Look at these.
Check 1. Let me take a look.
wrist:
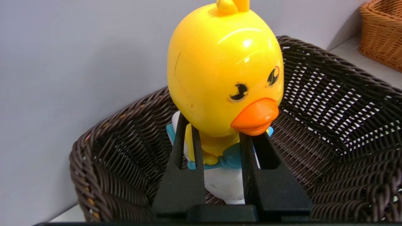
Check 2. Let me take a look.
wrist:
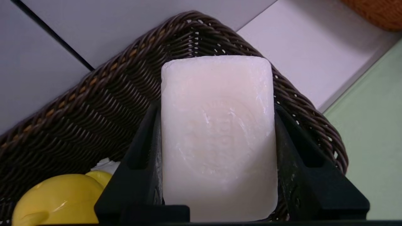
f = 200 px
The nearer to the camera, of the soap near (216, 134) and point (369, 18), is the soap near (216, 134).
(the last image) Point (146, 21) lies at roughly 18 cm from the camera.
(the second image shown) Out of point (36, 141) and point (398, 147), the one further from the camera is point (398, 147).
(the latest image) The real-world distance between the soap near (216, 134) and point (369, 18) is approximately 34 cm.
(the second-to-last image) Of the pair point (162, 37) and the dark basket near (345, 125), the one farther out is the dark basket near (345, 125).
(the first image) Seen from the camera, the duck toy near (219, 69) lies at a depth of 9 cm.
